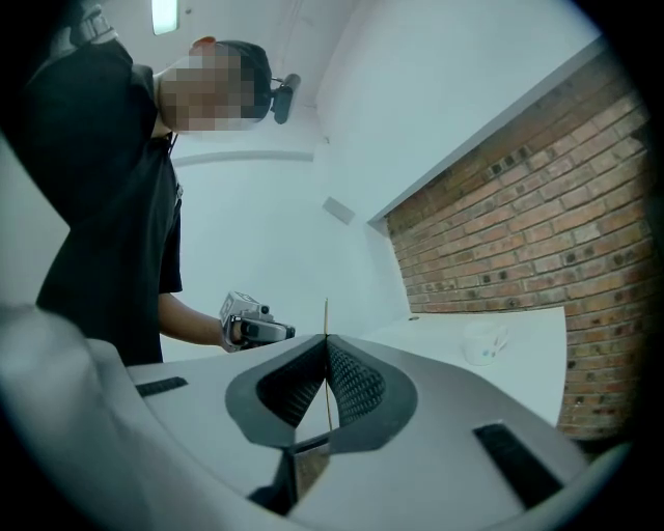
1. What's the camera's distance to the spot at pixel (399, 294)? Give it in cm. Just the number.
95.4
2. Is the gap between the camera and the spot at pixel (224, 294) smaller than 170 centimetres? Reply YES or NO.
YES
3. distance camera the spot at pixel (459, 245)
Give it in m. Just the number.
0.615
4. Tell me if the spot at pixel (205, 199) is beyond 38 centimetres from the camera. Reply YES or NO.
YES
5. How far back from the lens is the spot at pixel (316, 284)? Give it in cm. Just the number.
90.3
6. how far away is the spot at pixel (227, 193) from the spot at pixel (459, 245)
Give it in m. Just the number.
1.340
